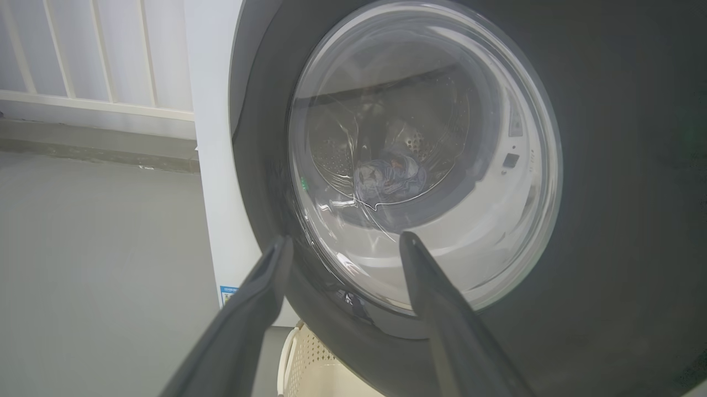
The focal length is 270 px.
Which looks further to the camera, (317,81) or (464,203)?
(464,203)

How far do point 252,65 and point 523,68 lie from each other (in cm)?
33.7

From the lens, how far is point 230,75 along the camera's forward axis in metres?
0.322

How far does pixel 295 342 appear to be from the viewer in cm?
43.9

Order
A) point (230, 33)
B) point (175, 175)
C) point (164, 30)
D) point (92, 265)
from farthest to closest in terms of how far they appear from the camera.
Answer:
point (175, 175)
point (164, 30)
point (92, 265)
point (230, 33)

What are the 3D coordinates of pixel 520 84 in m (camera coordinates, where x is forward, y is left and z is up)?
(0.350, -0.221, 0.145)

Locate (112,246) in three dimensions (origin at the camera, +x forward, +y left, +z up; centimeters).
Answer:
(72.2, 67.4, -14.9)

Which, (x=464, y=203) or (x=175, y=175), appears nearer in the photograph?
(x=464, y=203)

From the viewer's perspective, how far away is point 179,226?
2.749 feet

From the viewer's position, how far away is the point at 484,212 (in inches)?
18.54

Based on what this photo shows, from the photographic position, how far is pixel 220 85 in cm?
35.1

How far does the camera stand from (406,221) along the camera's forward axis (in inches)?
19.09

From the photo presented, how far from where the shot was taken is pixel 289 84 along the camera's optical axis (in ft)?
1.106

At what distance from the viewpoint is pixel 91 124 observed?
110.0 centimetres

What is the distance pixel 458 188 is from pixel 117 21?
122.4 cm

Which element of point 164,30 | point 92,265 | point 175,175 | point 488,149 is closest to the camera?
point 488,149

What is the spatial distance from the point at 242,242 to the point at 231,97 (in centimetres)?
25.0

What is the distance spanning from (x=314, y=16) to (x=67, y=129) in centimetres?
145.1

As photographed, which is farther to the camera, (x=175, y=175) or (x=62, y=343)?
(x=175, y=175)

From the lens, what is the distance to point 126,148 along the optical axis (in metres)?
1.057

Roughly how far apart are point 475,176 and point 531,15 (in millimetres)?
231

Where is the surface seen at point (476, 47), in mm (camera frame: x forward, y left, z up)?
(340, -158, 189)

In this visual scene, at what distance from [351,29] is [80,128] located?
1.446m
